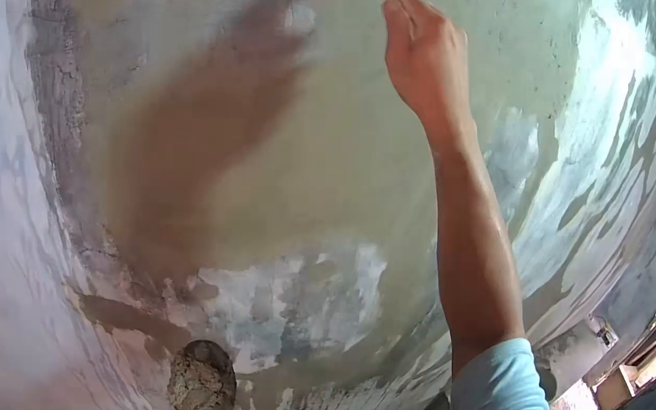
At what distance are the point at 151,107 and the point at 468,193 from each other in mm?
367

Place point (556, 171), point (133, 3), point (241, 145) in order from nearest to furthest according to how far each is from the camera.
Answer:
point (133, 3), point (241, 145), point (556, 171)

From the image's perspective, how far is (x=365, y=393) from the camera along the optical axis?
3.568ft

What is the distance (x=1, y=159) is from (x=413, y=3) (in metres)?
0.58

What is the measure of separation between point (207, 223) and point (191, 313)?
0.24 m

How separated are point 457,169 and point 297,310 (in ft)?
1.62

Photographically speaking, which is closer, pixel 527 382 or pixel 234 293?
pixel 527 382

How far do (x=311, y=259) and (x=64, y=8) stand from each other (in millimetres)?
553

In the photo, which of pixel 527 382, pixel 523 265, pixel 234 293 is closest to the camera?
pixel 527 382

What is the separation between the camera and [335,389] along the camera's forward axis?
98.1cm

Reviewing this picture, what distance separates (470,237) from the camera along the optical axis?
281mm

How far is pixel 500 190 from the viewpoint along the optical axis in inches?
24.36

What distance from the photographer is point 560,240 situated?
0.88 meters

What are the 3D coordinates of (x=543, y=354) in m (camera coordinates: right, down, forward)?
(1.461, 0.963, 1.591)

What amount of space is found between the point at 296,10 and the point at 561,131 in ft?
2.07

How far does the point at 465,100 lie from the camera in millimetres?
271

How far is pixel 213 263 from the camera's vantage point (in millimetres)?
522

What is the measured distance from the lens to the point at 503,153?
55.6 centimetres

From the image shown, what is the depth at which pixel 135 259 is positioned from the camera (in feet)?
1.55

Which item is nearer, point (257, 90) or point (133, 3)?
point (133, 3)

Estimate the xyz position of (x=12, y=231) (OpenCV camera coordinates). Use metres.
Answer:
(-0.542, 0.054, 0.358)

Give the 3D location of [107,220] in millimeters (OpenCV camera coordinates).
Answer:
(-337, 28, 415)
